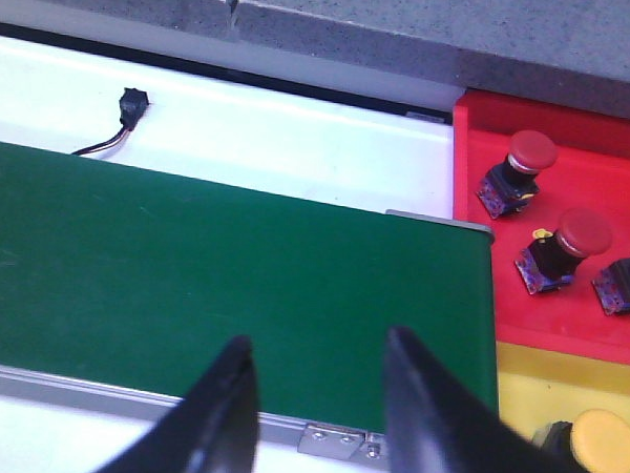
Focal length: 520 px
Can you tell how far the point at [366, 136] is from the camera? 49.6cm or so.
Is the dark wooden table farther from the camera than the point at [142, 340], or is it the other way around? This image doesn't seem to have a dark wooden table in it.
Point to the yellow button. [602, 438]
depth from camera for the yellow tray Roughly 38.2cm.
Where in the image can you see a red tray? [591, 168]
